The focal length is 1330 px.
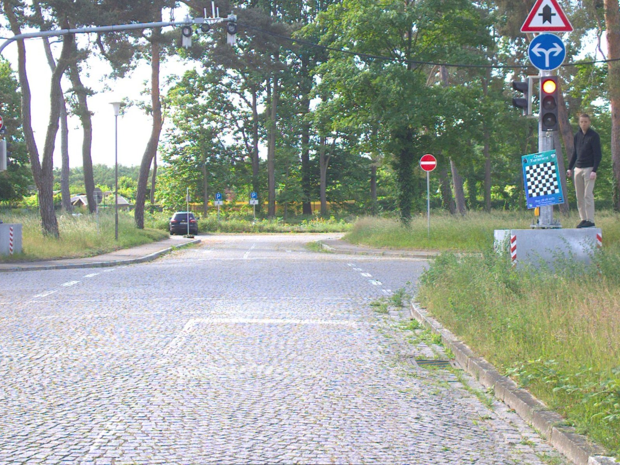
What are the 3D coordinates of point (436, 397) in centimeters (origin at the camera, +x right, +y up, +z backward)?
(105, -137, -1112)

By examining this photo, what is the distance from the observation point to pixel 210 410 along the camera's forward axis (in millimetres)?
9917

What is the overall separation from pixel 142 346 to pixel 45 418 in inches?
194

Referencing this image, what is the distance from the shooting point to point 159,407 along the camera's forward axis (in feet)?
32.6

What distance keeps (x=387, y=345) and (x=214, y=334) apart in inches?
85.3

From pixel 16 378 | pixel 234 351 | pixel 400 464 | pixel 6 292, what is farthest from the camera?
pixel 6 292

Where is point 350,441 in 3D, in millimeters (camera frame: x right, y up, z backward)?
(270, -1379, -8832)

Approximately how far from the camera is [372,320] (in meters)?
18.4

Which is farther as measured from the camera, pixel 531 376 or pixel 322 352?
pixel 322 352

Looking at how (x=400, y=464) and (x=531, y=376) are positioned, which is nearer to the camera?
(x=400, y=464)

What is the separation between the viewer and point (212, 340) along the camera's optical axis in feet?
49.3

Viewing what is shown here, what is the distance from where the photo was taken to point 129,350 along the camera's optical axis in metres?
14.1

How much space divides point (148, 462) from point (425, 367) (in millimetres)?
6182

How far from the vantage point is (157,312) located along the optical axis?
19.2 meters

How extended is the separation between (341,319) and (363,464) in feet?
34.0

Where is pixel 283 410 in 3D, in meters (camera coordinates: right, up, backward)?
(-0.20, -1.34, -10.08)

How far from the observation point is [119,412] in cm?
976

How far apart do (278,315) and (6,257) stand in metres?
19.9

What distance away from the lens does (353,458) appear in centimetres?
821

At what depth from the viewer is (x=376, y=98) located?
5015 centimetres

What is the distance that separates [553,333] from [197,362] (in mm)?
3463

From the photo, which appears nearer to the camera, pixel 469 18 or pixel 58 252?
pixel 58 252

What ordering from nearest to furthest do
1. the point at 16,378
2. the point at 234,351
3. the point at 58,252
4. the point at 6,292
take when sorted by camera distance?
the point at 16,378 → the point at 234,351 → the point at 6,292 → the point at 58,252
